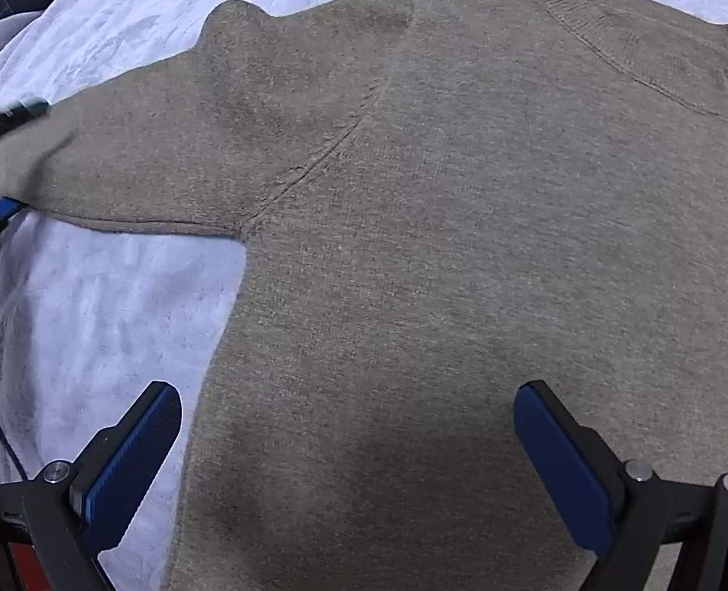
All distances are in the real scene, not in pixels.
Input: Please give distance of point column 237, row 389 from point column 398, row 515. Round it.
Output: 9 cm
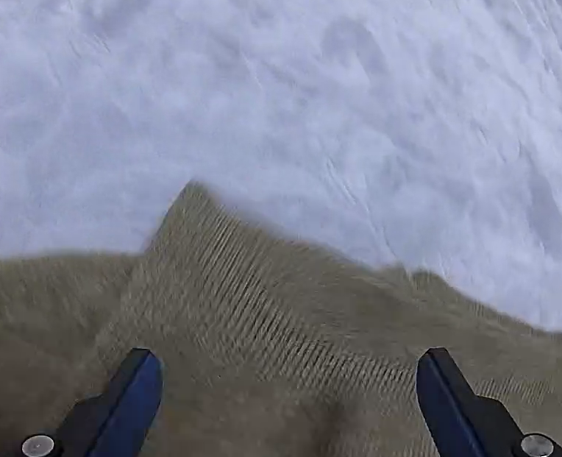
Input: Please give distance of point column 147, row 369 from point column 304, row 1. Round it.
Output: 23 cm
